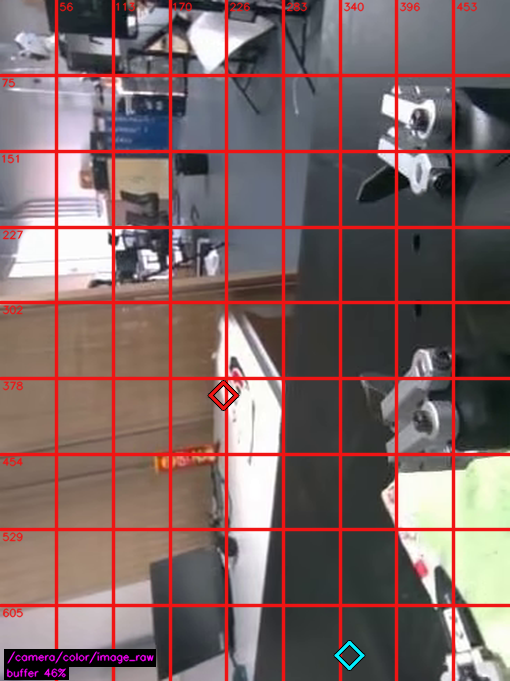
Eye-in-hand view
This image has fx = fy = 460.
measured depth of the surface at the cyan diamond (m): 0.67
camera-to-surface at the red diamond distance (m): 1.29
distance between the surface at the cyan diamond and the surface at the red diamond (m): 0.72
